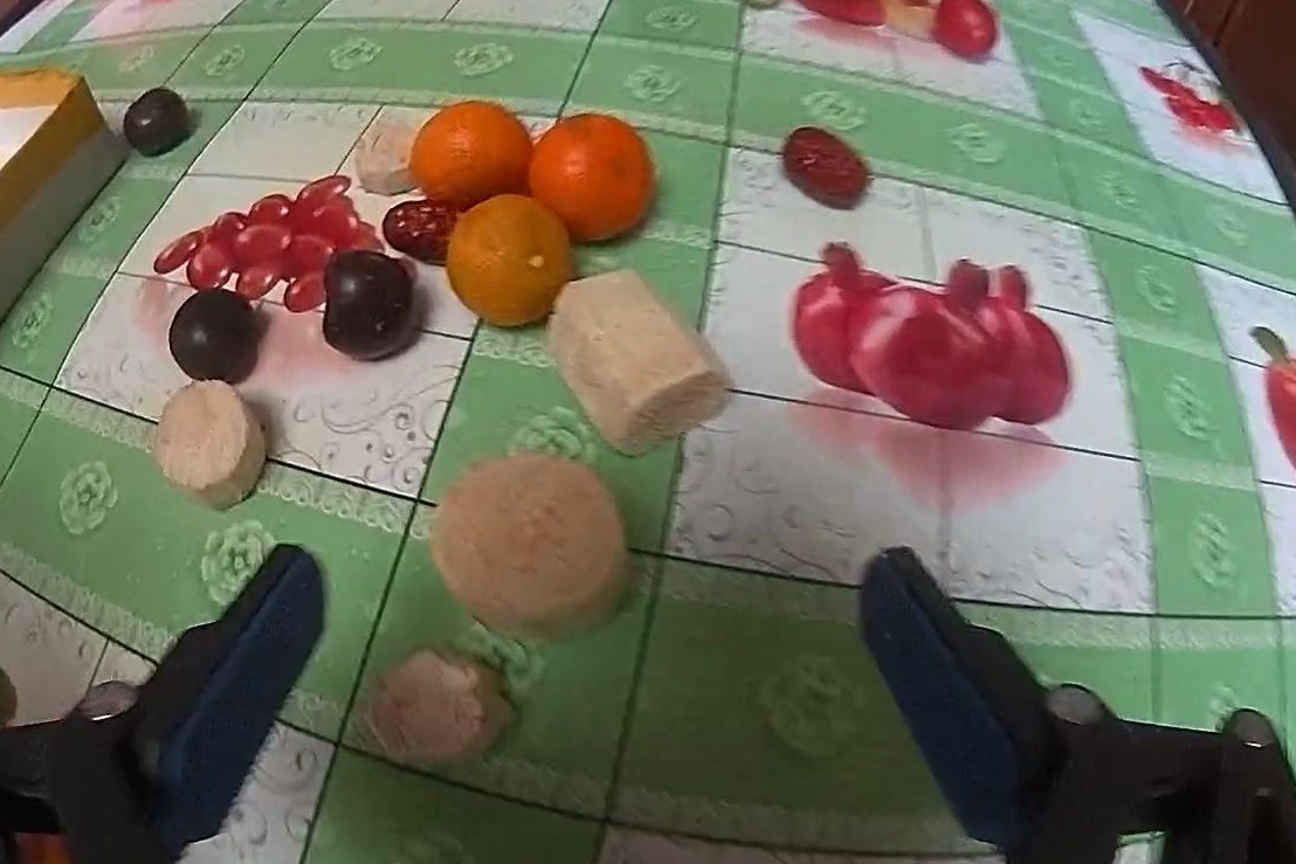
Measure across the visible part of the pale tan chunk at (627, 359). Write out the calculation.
Physical size ≈ 2.9 cm
Endpoints: (575, 393), (684, 323)
Size in pixels = √((684 - 575)² + (393 - 323)²) = 130 px
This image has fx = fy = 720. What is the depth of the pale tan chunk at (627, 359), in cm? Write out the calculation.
Distance from the camera = focal length × physical size / size in pixels = 720 × 2.9 / 130 = 16.1 cm
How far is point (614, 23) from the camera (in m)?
0.276
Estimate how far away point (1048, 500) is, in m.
0.156
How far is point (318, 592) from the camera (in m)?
0.101
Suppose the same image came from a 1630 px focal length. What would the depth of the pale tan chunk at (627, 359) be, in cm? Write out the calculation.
Distance from the camera = focal length × physical size / size in pixels = 1630 × 2.9 / 130 = 36.4 cm
